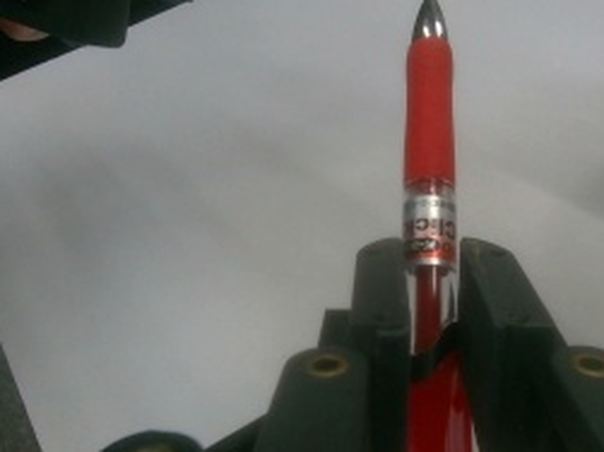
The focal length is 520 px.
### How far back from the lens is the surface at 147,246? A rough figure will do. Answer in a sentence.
The distance from the camera to the surface at 147,246 is 26 cm.

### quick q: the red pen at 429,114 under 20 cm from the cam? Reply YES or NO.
YES

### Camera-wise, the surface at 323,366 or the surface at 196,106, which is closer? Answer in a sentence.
Of the surface at 323,366 and the surface at 196,106, the lower depth value goes to the surface at 323,366.

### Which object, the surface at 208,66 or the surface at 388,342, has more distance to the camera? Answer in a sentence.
As for the surface at 208,66 and the surface at 388,342, the farther away is the surface at 208,66.

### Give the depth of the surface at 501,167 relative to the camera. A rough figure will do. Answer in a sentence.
Along the camera's viewing axis, the surface at 501,167 is 24 cm out.

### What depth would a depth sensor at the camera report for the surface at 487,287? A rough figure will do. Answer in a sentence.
Along the camera's viewing axis, the surface at 487,287 is 8 cm out.

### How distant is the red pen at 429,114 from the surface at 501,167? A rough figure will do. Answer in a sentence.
The distance of the surface at 501,167 from the red pen at 429,114 is about 16 cm.

